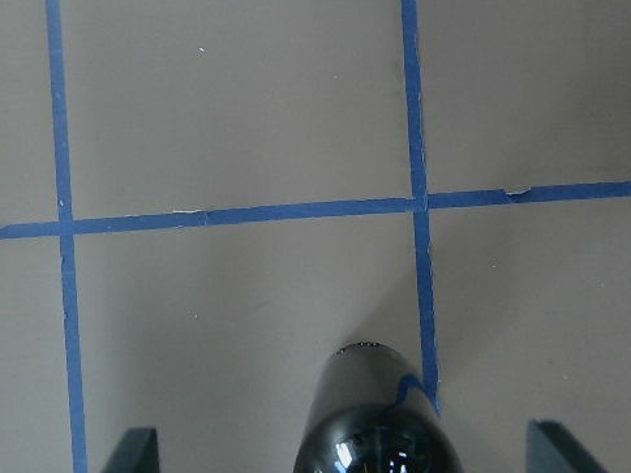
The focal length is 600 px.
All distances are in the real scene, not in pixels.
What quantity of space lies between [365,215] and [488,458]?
17.6 centimetres

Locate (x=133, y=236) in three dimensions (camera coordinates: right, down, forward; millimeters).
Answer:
(-124, 0, 408)

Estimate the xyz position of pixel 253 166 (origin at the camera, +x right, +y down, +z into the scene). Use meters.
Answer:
(-0.041, -0.047, 0.401)

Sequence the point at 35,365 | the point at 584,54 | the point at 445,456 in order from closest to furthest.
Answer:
1. the point at 445,456
2. the point at 584,54
3. the point at 35,365

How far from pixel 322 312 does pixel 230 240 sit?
78 millimetres

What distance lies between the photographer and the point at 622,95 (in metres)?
0.39

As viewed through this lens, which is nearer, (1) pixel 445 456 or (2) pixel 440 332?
(1) pixel 445 456

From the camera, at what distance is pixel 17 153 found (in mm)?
410

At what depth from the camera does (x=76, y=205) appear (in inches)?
16.10

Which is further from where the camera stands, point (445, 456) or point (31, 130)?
point (31, 130)

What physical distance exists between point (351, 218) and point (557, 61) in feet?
0.54

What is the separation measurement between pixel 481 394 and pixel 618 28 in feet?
0.82

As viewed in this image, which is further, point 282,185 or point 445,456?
point 282,185

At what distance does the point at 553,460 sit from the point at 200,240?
0.995 feet

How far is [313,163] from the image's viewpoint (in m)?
0.40

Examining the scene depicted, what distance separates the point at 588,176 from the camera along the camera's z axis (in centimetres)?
38.9

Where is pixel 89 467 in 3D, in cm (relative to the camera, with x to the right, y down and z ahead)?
(-15.6, 15.9, 41.7)

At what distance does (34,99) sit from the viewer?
1.336ft

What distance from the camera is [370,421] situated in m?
0.25

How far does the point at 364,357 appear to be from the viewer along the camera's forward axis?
0.36 meters

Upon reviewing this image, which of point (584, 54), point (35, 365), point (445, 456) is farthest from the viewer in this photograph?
point (35, 365)

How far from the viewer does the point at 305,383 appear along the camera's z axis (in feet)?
1.33

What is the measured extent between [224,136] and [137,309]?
13.2 cm
